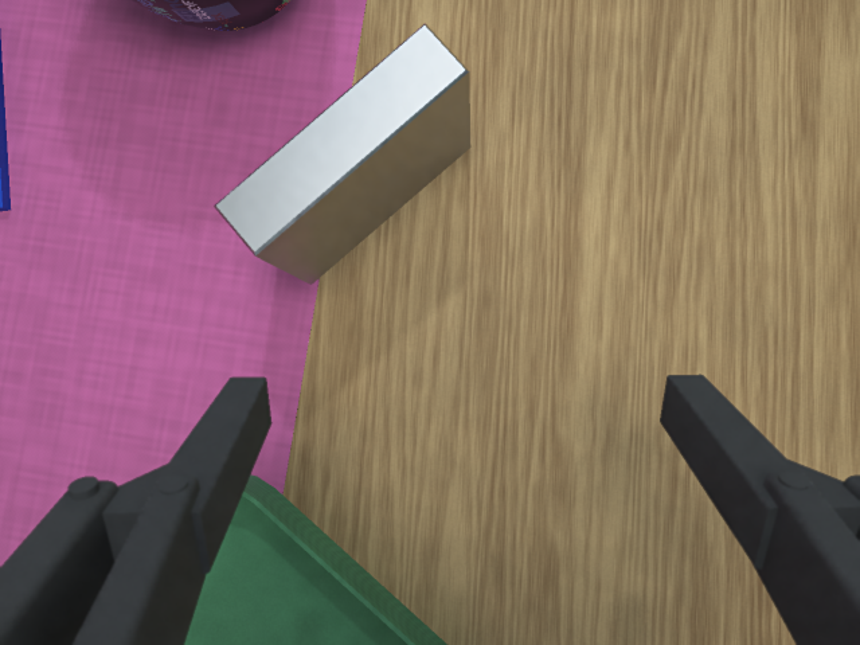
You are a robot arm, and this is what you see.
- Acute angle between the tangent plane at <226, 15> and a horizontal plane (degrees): 75
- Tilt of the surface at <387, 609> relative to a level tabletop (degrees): 89
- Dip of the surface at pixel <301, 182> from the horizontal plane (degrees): 0
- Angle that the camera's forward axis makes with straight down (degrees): 6
